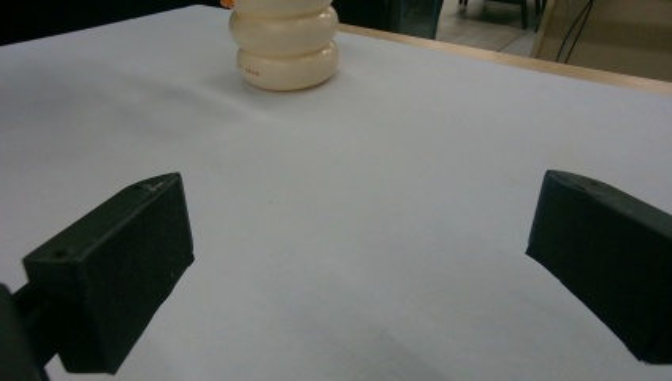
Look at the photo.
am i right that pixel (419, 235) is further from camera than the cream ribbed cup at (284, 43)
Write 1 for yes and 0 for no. 0
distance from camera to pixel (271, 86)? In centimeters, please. Approx. 32.3cm.
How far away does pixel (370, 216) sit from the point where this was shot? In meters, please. Approx. 0.196m.
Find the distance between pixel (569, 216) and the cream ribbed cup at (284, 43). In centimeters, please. Approx. 27.3cm.
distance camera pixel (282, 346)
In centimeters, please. Approx. 13.9cm.
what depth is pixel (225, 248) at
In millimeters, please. Approx. 181mm.
